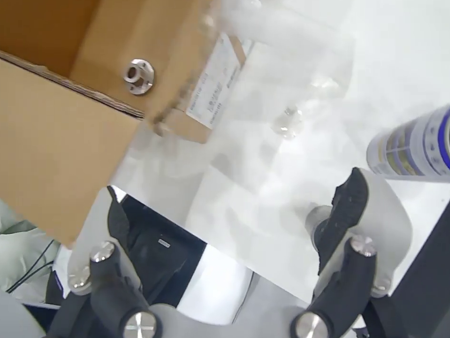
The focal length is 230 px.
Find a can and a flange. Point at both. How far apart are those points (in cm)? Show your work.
Can: at (443, 140), depth ~ 15.0 cm
Flange: at (139, 74), depth ~ 34.5 cm
Gap in the image plane ~ 32.1 cm
Depth gap = 34.5 - 15.0 = 19.5 cm
Straight-line distance = sqrt(gap in the image plane**2 + depth gap**2) = sqrt(32.1**2 + 19.5**2) = 37.6 cm
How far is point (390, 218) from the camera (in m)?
0.080
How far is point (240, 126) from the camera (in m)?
0.341
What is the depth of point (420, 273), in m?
0.740
